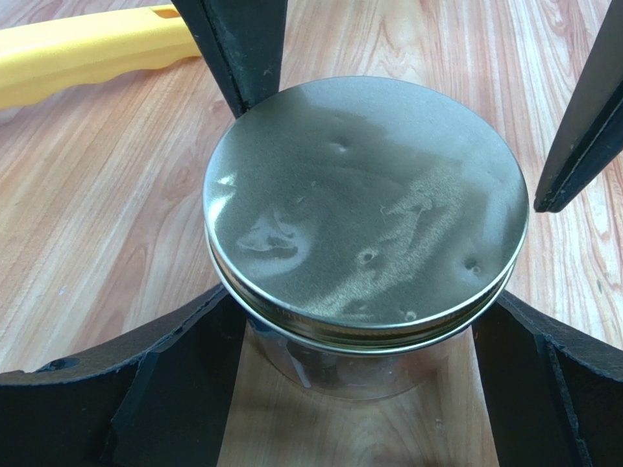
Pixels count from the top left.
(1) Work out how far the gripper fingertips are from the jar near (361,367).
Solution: Approximately 1.8 in.
